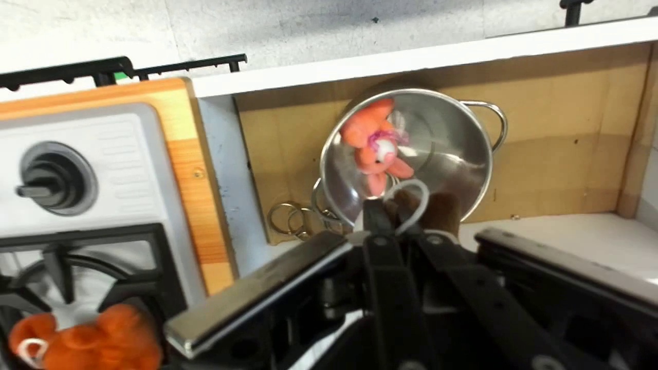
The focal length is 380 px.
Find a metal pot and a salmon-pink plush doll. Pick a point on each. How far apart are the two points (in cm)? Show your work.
Metal pot: pixel (449, 150), depth ≈ 30.4 cm
Salmon-pink plush doll: pixel (368, 132), depth ≈ 28.5 cm
Difference across the image ≈ 6.8 cm
Depth difference = 30.4 - 28.5 = 1.9 cm
Total distance = √(difference across the image² + depth difference²) = √(6.8² + 1.9²) = 7.1 cm
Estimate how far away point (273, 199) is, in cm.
34.6
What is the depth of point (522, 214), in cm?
34.4
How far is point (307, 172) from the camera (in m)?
0.335
